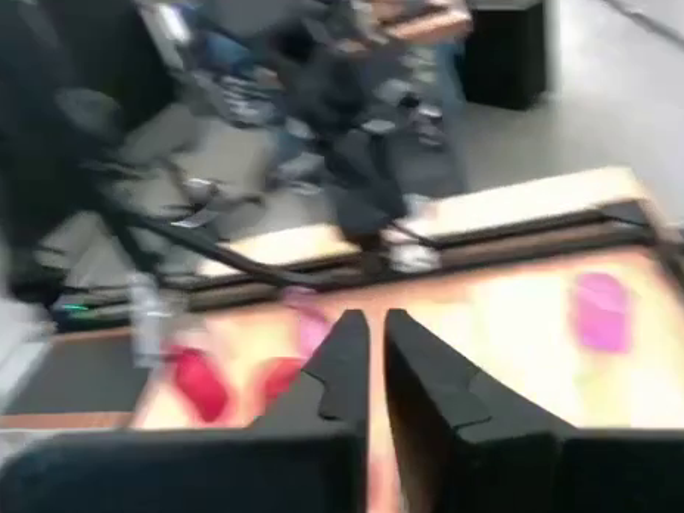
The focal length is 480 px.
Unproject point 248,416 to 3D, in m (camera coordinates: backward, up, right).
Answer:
(-0.624, -0.210, -0.123)

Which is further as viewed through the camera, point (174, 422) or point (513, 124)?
point (513, 124)

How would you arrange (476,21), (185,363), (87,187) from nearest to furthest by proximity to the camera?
(185,363)
(87,187)
(476,21)

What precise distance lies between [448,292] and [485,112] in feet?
7.882

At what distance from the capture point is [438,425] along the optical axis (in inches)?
2.67

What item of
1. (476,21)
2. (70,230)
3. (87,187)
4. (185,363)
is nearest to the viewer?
(185,363)

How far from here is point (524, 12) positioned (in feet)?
7.696

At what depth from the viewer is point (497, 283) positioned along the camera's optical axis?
2.232 ft

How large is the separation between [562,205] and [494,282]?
188 mm

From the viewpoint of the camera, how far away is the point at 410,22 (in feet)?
5.702

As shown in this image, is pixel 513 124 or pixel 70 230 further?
pixel 70 230

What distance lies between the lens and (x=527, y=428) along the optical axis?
0.060 meters

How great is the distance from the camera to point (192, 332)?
2.090 feet

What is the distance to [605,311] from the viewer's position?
520 millimetres

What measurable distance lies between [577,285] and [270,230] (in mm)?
1984

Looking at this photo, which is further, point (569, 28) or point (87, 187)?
point (569, 28)

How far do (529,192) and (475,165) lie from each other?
170.9 cm

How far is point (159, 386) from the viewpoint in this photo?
0.711 metres

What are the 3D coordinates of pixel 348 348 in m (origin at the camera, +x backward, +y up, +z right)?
(-0.084, -0.016, 0.001)

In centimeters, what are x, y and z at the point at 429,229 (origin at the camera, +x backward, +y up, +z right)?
(-80.2, 4.5, 14.5)

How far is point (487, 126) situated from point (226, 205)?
152.2 centimetres

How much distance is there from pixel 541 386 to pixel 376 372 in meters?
0.190

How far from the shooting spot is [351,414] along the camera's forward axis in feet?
0.207
